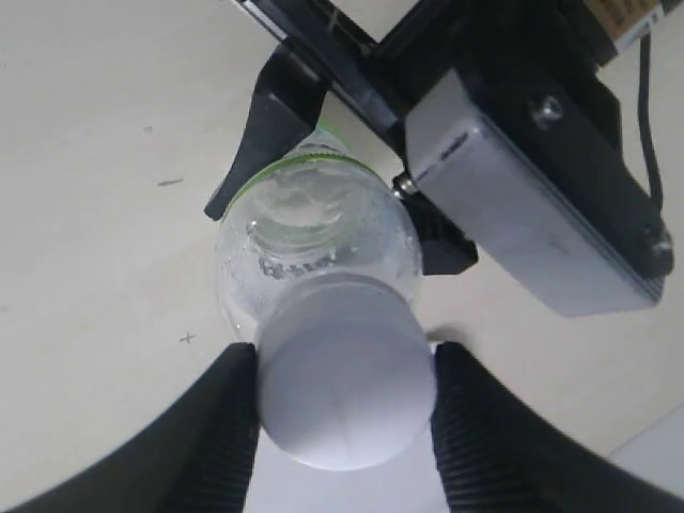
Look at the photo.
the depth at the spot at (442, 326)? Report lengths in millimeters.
420 mm.
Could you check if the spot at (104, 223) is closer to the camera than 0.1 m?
Nope.
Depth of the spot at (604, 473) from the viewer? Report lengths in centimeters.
7.0 cm.
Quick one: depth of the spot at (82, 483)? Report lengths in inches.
2.7 in.
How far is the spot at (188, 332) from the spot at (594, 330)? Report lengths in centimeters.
36.2 cm.
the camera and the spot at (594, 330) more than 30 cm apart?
Yep.
